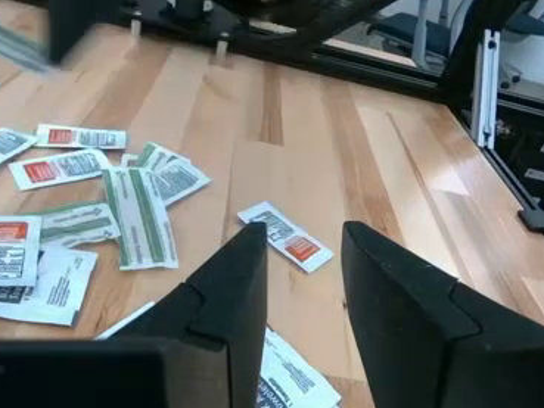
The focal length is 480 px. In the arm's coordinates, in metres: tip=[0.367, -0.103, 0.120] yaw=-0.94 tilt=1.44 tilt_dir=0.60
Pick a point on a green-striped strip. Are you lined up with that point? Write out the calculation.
Green-striped strip: pixel (145, 201)
Where the gripper would land if lowered vertically: below the image
Gap right in the image ≈ -0.066 m
Gap up in the image ≈ 0.179 m
Image right, in the arm's axes = (cos(yaw), sin(yaw)) = (cos(-0.94), sin(-0.94)) = (0.590, -0.808)
Image up, in the arm's axes = (-sin(yaw), cos(yaw)) = (0.808, 0.590)
Move = gap right × image right + gap up × image up = -0.066 × (0.590, -0.808) + 0.179 × (0.808, 0.590) = (0.106, 0.159) m
New position = tip + move = (0.367, -0.103) + (0.106, 0.159) = (0.473, 0.056) m
Length of the move = √(0.106² + 0.159²) = 0.191 m
Lined up (within 0.02 m)? 0.191 ≥ 0.02, so no
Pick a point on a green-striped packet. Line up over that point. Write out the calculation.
Green-striped packet: pixel (148, 245)
Where the gripper would land if lowered vertically: below the image
Gap right in the image ≈ -0.055 m
Gap up in the image ≈ 0.139 m
Image right, in the arm's axes = (cos(yaw), sin(yaw)) = (cos(-0.94), sin(-0.94)) = (0.590, -0.808)
Image up, in the arm's axes = (-sin(yaw), cos(yaw)) = (0.808, 0.590)
Move = gap right × image right + gap up × image up = -0.055 × (0.590, -0.808) + 0.139 × (0.808, 0.590) = (0.080, 0.126) m
New position = tip + move = (0.367, -0.103) + (0.080, 0.126) = (0.447, 0.023) m
Length of the move = √(0.080² + 0.126²) = 0.149 m
Lined up before the move (within 0.02 m)? 0.149 ≥ 0.02, so no
